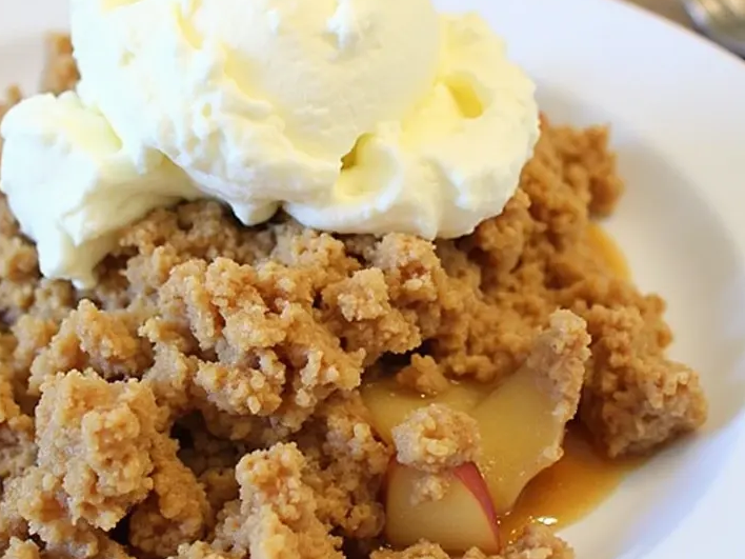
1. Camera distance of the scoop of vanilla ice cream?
25.1cm.
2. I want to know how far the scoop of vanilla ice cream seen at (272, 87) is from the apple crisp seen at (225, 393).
Around 4.6cm.
